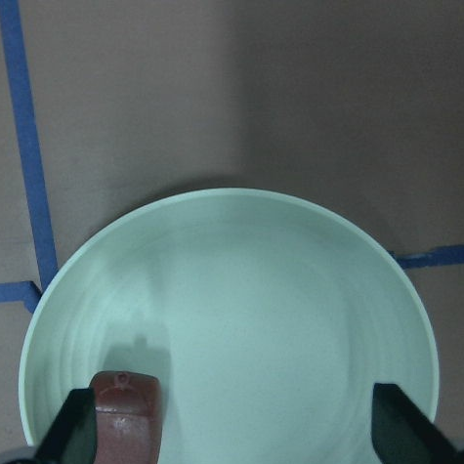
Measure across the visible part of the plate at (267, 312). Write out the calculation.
Real size: about 18.3 cm
Edge pixels: (28, 328), (431, 328)
Size in the image = 431 - 28 = 403 px
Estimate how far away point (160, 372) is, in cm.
23.4
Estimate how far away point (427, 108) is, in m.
0.219
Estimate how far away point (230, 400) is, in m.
0.238
